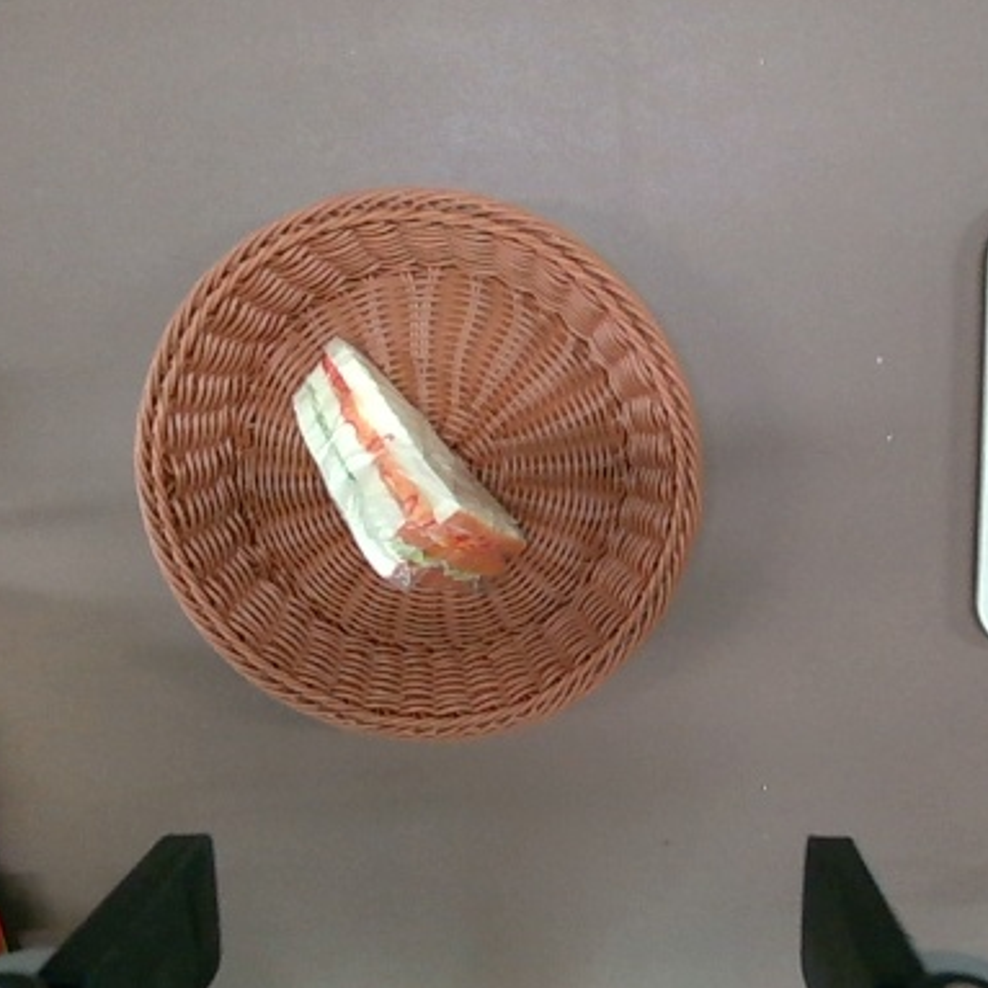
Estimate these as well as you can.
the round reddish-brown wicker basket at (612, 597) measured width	29.2 cm
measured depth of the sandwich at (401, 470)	46.8 cm
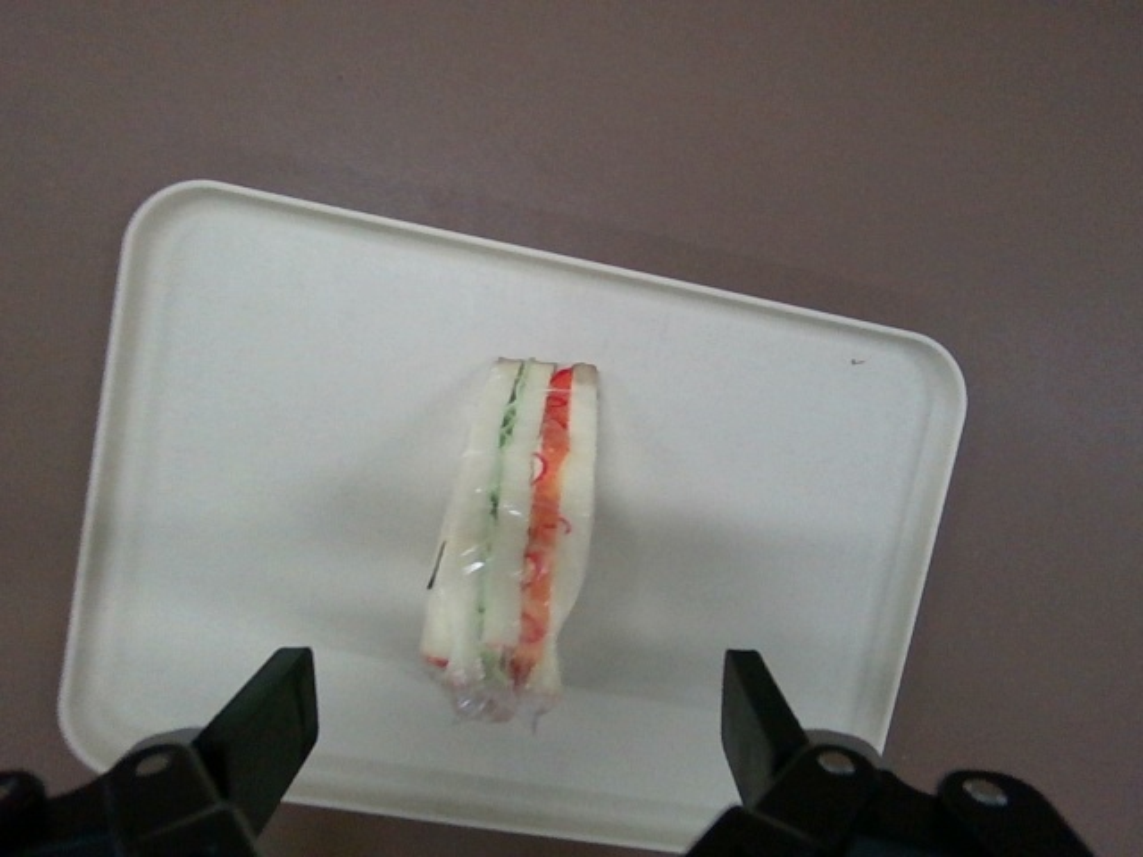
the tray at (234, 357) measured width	26.9 cm
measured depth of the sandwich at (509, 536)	25.1 cm
